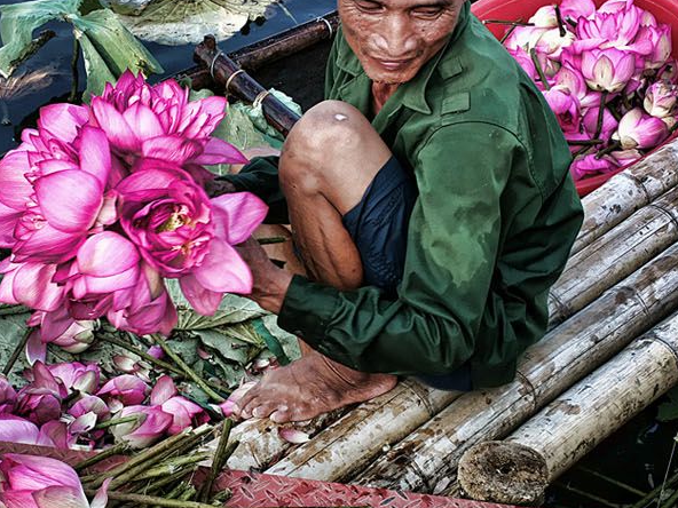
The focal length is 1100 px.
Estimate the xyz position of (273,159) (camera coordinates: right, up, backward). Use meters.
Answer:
(-0.13, 0.18, -2.18)

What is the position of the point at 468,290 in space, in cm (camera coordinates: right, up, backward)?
(20, -6, -172)

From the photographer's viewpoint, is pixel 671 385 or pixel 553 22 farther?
pixel 553 22

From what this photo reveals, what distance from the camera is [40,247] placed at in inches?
53.6

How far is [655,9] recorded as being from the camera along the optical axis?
10.7 ft

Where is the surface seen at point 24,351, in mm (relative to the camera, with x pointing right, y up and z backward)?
(-696, -216, -2383)

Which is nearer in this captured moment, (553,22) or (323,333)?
(323,333)

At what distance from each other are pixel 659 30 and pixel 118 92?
210cm

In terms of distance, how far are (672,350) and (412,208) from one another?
69cm

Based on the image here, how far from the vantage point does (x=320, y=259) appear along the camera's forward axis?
75.5 inches

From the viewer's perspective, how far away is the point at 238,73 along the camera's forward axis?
3.04 metres

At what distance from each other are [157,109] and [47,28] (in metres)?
2.73

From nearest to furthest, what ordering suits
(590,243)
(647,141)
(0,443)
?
(0,443), (590,243), (647,141)

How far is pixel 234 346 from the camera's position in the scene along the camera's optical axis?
96.7 inches

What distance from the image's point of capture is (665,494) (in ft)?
7.49

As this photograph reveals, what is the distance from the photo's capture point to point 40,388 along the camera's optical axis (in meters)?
2.20

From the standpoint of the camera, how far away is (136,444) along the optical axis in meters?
1.99

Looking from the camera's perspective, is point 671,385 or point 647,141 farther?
point 647,141

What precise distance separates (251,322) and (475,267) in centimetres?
90

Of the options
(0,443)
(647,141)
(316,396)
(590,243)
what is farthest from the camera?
(647,141)

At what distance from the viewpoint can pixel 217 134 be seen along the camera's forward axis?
2790mm

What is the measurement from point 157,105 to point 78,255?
0.22 meters

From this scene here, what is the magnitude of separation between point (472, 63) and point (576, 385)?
2.29ft
